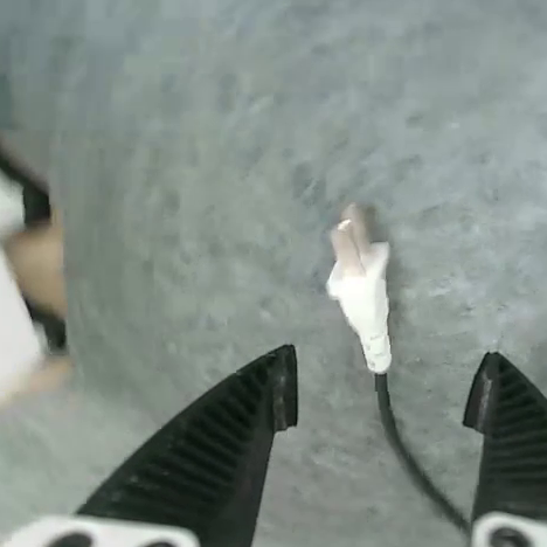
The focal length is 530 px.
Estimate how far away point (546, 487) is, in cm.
8.6
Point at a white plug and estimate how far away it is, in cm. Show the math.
Location: (357, 284)
Endpoints: (327, 290), (386, 288)
Span in pixels = sqrt((386 - 327)^2 + (290 - 288)^2) = 59 px
True span ≈ 1.8 cm
Distance from the camera = focal length * true span / span in pixels = 530 * 1.8 / 59 = 16.2 cm
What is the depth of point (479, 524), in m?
0.077
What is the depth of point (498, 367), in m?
0.123
